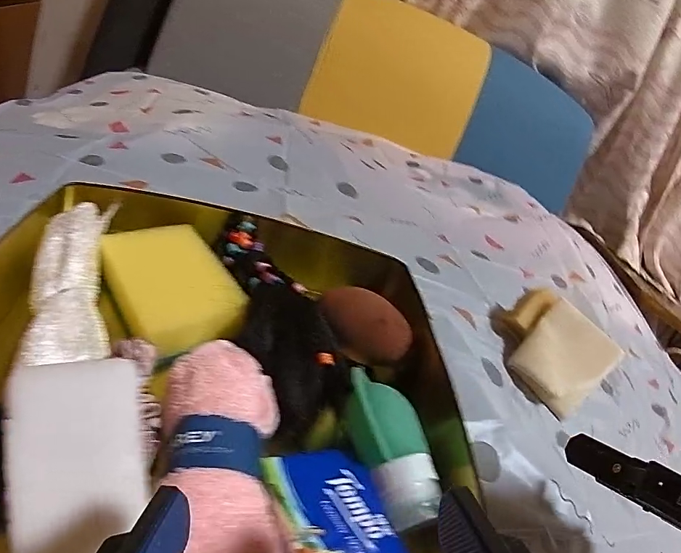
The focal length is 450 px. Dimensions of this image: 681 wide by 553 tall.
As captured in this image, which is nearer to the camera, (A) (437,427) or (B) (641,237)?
(A) (437,427)

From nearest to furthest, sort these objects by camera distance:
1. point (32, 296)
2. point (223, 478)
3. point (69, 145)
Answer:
point (223, 478)
point (32, 296)
point (69, 145)

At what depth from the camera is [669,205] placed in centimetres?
117.9

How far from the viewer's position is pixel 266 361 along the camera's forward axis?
23.7cm

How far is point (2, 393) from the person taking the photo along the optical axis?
0.616ft

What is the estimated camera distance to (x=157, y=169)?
0.469 m

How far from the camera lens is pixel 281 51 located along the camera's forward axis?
3.127 feet

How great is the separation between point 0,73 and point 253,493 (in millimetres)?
1385

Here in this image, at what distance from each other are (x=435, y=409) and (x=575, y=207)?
1.381 m

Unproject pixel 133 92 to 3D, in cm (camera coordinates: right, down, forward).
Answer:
(-36.4, -35.8, 71.4)

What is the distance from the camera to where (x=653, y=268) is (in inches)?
49.80

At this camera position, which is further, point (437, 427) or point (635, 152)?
point (635, 152)

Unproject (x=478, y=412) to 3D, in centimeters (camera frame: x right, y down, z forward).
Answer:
(10.8, 10.2, 32.4)

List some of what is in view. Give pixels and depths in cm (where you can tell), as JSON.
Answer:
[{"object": "blue band", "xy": [218, 443]}, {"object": "silvery white folded cloth", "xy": [66, 294], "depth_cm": 21.5}, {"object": "white foam block", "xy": [73, 446], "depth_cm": 13.7}, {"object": "white cap", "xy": [409, 489], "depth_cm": 19.7}, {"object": "yellow rectangular sponge", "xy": [171, 287], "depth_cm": 25.5}]

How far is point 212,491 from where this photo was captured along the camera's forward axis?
15.4cm

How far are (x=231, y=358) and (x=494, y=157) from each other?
41.24 inches

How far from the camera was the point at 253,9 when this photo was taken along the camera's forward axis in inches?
35.99

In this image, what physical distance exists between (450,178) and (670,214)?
891mm
